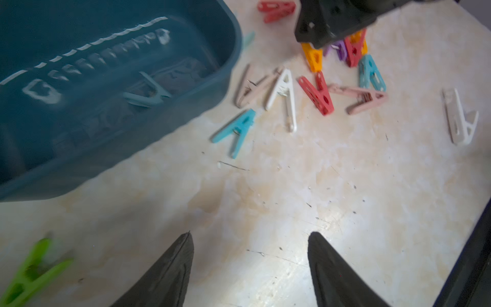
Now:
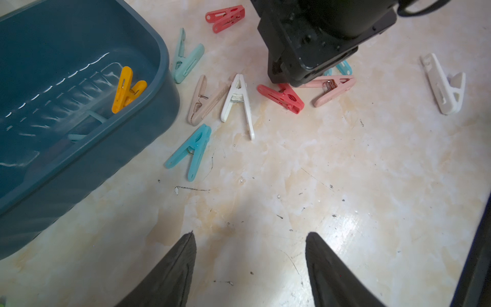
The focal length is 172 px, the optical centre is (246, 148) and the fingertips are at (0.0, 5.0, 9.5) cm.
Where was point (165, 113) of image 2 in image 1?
[221, 92]
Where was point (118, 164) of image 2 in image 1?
[166, 131]
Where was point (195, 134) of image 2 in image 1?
[242, 117]
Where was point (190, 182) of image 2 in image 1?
[232, 160]
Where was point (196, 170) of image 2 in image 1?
[238, 150]
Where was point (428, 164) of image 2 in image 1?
[436, 184]
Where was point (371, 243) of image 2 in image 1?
[382, 240]
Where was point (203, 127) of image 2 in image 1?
[250, 111]
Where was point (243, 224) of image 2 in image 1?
[276, 205]
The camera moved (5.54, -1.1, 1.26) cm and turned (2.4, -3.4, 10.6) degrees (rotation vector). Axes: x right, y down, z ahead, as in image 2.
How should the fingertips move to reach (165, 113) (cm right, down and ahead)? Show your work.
Same point in image 1: (221, 92)
Lens distortion: small
Without the rotation = (221, 92) rotated by (-2.4, 3.4, -10.6) degrees = (223, 105)
Shift in x = 223 - 165 = 58 px
Pixels from centre = 223 - 246 = -23 px
Depth = (focal length * move right - pixels from centre * move ahead) / shift = (172 * 5.54 - (-23) * 1.26) / 58 = (952.88 - (-28.98)) / 58 = 981.86 / 58 = 16.9 cm
Right of the camera ~ -8.0 cm
Down from the camera ~ -3.2 cm
Offset = (right, down, depth) - fingertips = (-8.0, -3.2, 16.9) - (0.0, 5.0, 9.5) = (-8.0, -8.2, 7.4) cm
Between the fingers? no
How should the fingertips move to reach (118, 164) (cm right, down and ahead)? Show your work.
Same point in image 1: (166, 131)
Lens distortion: small
Without the rotation = (166, 131) rotated by (-2.4, 3.4, -10.6) degrees = (177, 152)
Shift in x = 177 - 118 = 59 px
Pixels from centre = 177 - 246 = -69 px
Depth = (focal length * move right - pixels from centre * move ahead) / shift = (172 * 5.54 - (-69) * 1.26) / 59 = (952.88 - (-86.94)) / 59 = 1039.82 / 59 = 17.6 cm
Right of the camera = (x - centre x) * depth / focal length = (118 - 246) * 17.6 / 172 = -13.1 cm
Down from the camera = (y - centre y) * depth / focal length = (164 - 148) * 17.6 / 172 = 1.6 cm
Offset = (right, down, depth) - fingertips = (-13.1, 1.6, 17.6) - (0.0, 5.0, 9.5) = (-13.1, -3.4, 8.1) cm
Between the fingers? no
